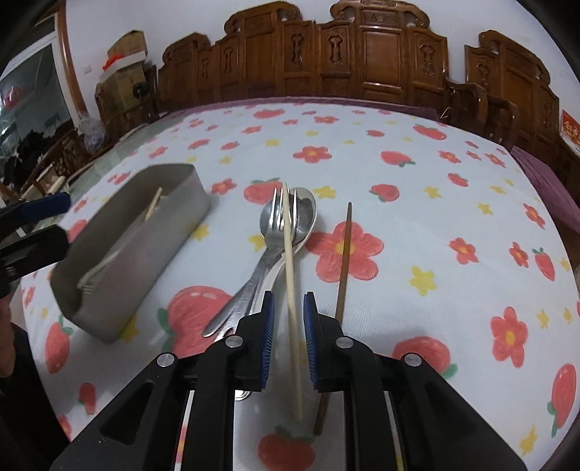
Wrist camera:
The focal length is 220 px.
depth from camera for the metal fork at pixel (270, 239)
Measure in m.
0.19 meters
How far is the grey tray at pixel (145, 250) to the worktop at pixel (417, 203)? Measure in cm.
28 centimeters
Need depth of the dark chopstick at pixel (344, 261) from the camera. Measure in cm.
18 centimeters
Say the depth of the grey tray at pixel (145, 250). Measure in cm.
17 centimeters
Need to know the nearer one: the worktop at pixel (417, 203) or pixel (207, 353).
Pixel (207, 353)
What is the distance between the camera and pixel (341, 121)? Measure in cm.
40 centimeters
